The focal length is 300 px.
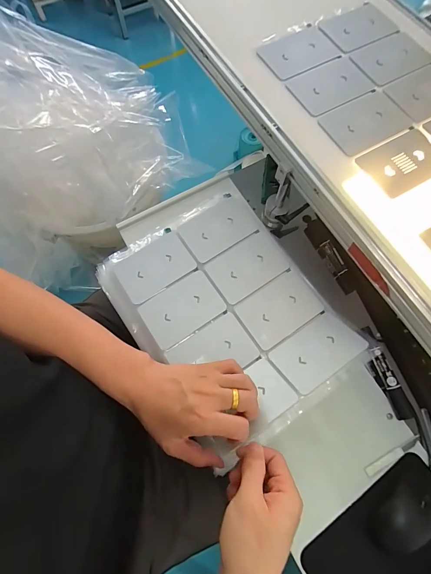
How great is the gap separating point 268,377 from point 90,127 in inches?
21.66

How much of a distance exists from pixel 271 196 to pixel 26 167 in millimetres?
483

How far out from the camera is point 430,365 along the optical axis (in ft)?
1.491

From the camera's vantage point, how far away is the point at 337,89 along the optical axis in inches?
18.07

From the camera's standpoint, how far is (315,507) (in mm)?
418

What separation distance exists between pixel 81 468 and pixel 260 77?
58.1cm

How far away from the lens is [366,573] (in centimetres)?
44.8

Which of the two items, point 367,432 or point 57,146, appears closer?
point 367,432

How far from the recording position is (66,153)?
643 mm

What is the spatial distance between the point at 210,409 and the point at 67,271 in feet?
3.019

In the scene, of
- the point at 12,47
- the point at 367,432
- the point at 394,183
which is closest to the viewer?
the point at 394,183

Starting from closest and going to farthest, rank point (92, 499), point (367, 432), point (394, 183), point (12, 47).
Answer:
point (92, 499) → point (394, 183) → point (367, 432) → point (12, 47)

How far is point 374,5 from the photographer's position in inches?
20.26

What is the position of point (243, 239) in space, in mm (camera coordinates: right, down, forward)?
(45, -78, 500)

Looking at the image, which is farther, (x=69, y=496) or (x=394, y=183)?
(x=394, y=183)

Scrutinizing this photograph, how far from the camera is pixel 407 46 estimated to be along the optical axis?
0.484m

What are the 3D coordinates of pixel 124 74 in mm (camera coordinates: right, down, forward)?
(-220, -518, 738)

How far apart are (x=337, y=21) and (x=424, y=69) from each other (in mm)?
164

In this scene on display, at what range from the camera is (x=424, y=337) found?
1.204ft

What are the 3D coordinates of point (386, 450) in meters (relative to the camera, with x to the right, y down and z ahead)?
(0.245, 0.234, 0.436)

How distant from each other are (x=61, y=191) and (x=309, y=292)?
56.8cm

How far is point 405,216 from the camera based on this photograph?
38.5 centimetres

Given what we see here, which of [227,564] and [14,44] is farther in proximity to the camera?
[14,44]
